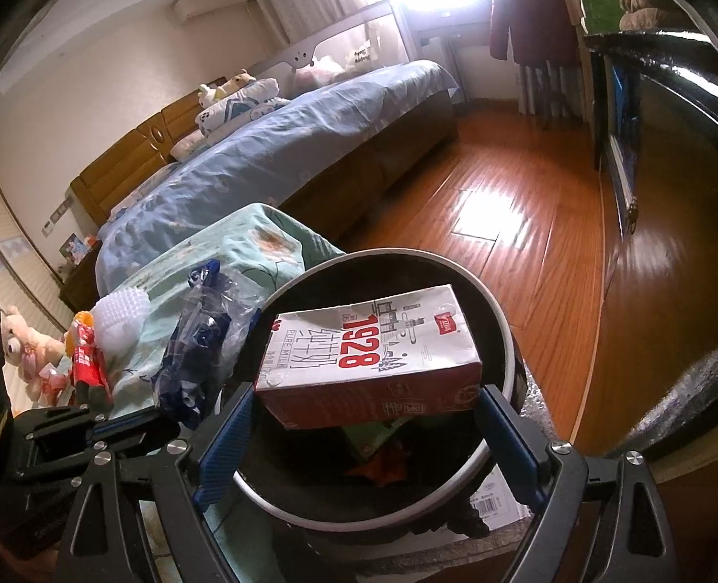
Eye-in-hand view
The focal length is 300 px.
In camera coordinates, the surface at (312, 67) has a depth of 163.9 cm.
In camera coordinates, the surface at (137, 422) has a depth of 10.6 cm.
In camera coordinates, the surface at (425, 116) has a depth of 119.8 cm.
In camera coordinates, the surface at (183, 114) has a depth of 188.4 cm.
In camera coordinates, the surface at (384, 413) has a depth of 10.6 cm.
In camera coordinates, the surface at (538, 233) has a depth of 80.0 cm.
